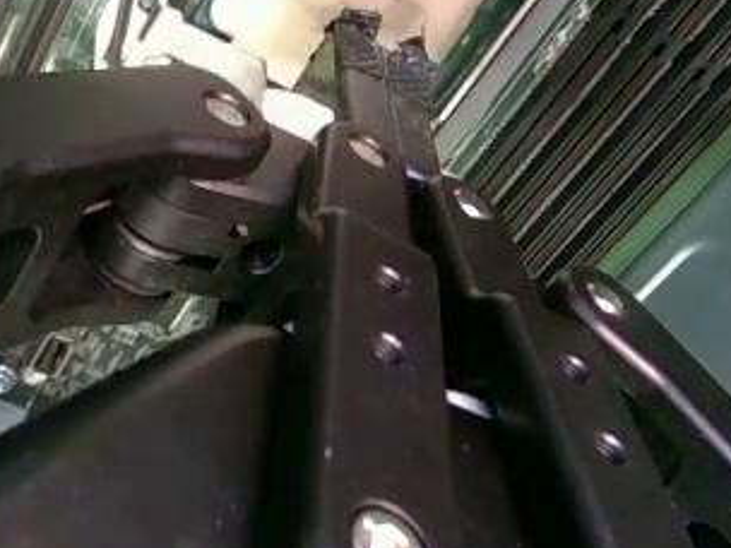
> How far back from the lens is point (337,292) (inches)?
It's roughly 3.5 inches from the lens.
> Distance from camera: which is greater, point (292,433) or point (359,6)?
Point (359,6) is the farther one.
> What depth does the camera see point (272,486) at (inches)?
It's 2.8 inches away.
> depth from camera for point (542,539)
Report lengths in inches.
I'd estimate 3.3 inches.
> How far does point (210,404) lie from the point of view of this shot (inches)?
The camera is 3.1 inches from point (210,404).
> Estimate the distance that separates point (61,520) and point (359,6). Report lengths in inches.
About 5.0 inches.
